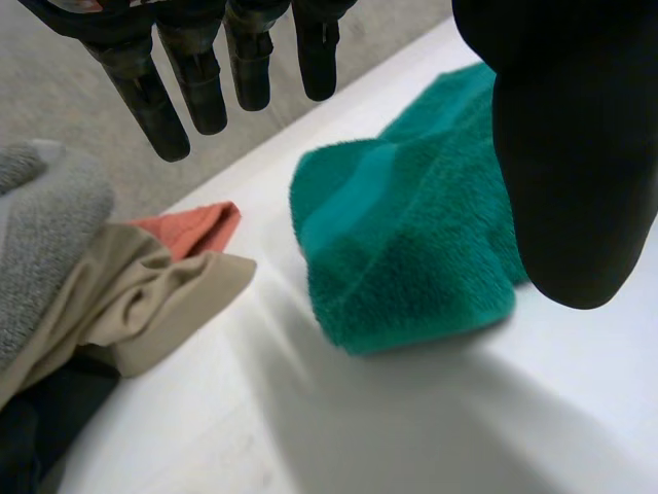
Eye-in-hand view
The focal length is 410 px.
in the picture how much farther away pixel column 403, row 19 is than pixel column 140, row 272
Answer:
~49.2 centimeters
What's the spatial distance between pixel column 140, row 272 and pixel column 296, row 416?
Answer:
~16.1 centimeters
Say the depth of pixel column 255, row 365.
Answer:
~23.1 centimeters
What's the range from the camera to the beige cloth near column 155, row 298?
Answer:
~27.0 centimeters
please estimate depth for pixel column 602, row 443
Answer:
~11.9 centimeters
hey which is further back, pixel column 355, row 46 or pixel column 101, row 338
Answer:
Pixel column 355, row 46
